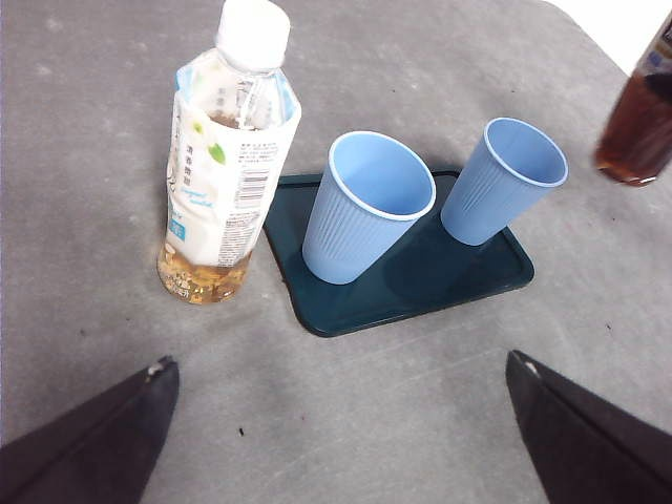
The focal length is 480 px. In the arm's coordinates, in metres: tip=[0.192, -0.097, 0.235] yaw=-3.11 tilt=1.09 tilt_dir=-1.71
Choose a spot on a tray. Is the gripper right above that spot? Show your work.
Tray: pixel (421, 293)
Where the gripper would land: below the image
Offset right in the image ~ 0.139 m
Offset up in the image ~ 0.196 m
Image right, in the arm's axes = (cos(yaw), sin(yaw)) = (cos(-3.11), sin(-3.11)) = (-1.000, -0.032)
Image up, in the arm's axes = (-sin(yaw), cos(yaw)) = (0.032, -1.000)
Move = offset right * image right + offset up * image up = 0.139 * (-1.000, -0.032) + 0.196 * (0.032, -1.000) = (-0.133, -0.200) m
Target = tip + move = (0.192, -0.097) + (-0.133, -0.200) = (0.059, -0.297) m
Length of the move = sqrt((-0.133)**2 + (-0.200)**2) = 0.240 m
Lined up (within 0.02 m)? 0.240 >= 0.02, so no
